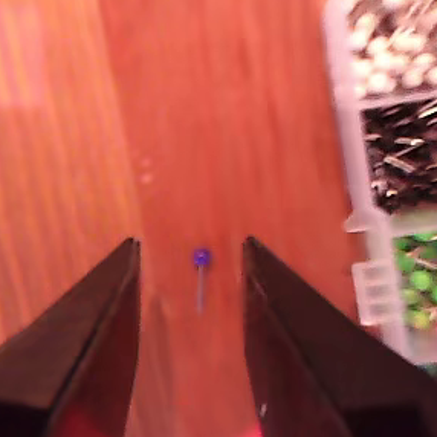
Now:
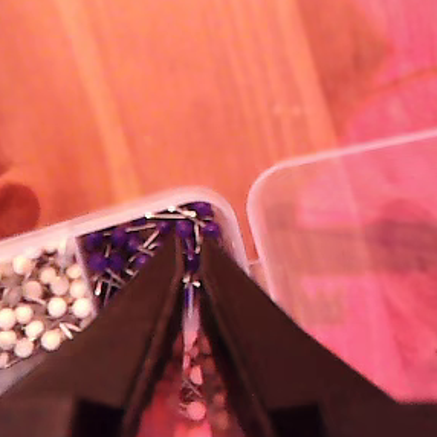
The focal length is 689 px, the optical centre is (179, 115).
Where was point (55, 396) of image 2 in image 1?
on the gripper
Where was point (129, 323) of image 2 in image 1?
on the gripper
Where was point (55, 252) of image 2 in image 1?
out of view
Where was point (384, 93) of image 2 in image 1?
out of view
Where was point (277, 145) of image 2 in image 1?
out of view
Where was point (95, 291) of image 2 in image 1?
out of view
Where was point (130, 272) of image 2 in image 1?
out of view
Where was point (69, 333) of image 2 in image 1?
out of view
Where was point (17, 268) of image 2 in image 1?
out of view
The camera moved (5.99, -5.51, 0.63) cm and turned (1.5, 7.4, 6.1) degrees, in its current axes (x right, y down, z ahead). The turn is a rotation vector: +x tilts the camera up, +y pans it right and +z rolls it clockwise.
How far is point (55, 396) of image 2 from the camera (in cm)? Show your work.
Same point in image 1: it moves with the camera, so can't triangulate
Depth by eye ≈ 7.8 cm
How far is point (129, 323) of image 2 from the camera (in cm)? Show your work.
Same point in image 1: it moves with the camera, so can't triangulate
Depth by eye ≈ 9.7 cm
